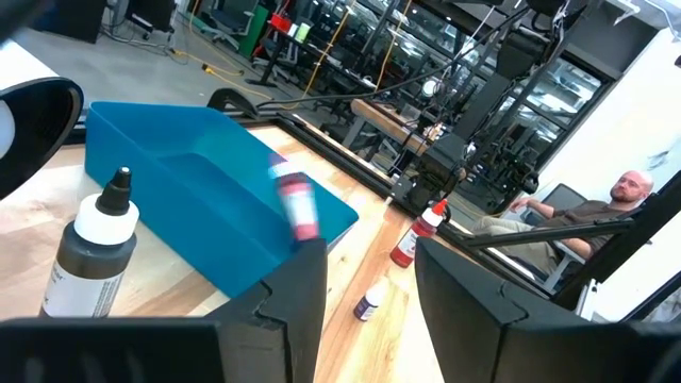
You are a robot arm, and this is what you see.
Q: In which direction and by how much should the end effector translate sideways to align with the small bottle at (98, 243), in m? Positive means right.
A: -0.136
Q: Determine the axial distance between the fingertips and the small bottle at (98, 243). Give it in m.
A: 0.059
